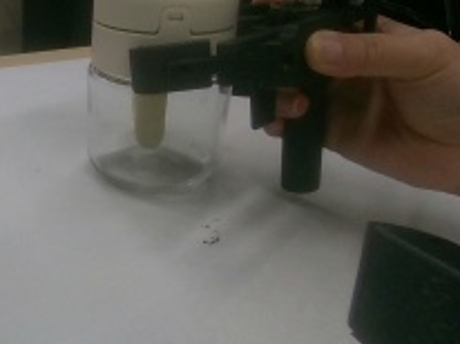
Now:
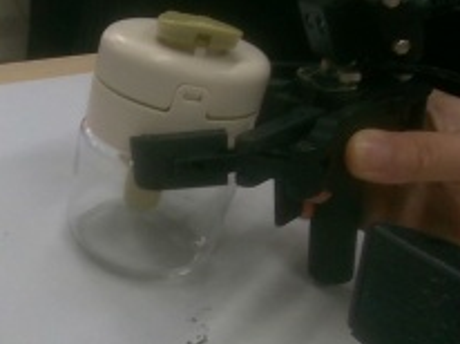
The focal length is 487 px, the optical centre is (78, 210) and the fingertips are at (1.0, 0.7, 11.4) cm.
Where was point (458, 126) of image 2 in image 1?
[401, 33]
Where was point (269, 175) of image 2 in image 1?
[245, 75]
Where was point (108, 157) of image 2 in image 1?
[115, 87]
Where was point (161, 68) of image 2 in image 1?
out of view
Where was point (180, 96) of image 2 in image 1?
[166, 18]
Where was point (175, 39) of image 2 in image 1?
out of view
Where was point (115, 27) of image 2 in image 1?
out of view
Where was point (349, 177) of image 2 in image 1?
[309, 71]
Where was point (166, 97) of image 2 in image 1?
[154, 21]
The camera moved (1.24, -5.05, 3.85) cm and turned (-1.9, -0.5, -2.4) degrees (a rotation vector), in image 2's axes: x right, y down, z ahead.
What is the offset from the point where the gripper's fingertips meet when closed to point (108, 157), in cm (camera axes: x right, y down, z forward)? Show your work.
Same point in image 1: (115, 87)
Lens distortion: small
With the camera's turn undone = (115, 87) rotated by (1.9, 0.5, 2.4) degrees = (125, 71)
Parallax in y = 71 - 157 = -86 px
Pixels from centre = 71 - 210 = -139 px
Depth = (focal length · move down - pixels from centre · move ahead) / parallax = (487 · (-5.05) - (-139) · 3.85) / (-86) = (-2459.35 - (-535.15)) / (-86) = -1924.2 / (-86) = 22.4 cm
Right of the camera = (x - centre x) · depth / focal length = (108 - 78) · 22.4 / 487 = 1.4 cm
Down from the camera = (y - centre y) · depth / focal length = (157 - 210) · 22.4 / 487 = -2.4 cm
From the fingertips = (right, down, depth) - fingertips = (1.4, -2.4, 22.4) - (1.0, 0.7, 11.4) = (0.4, -3.1, 11.0) cm
Between the fingers? no
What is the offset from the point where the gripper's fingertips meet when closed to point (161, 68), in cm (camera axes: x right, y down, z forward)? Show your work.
Same point in image 1: out of view, so can't triangulate
Depth ≈ 19.5 cm
Right of the camera = (x - centre x) · depth / focal length = (161 - 78) · 19.5 / 487 = 3.3 cm
Down from the camera = (y - centre y) · depth / focal length = (68 - 210) · 19.5 / 487 = -5.7 cm
From the fingertips = (right, down, depth) - fingertips = (3.3, -5.7, 19.5) - (1.0, 0.7, 11.4) = (2.3, -6.4, 8.1) cm
Between the fingers? no
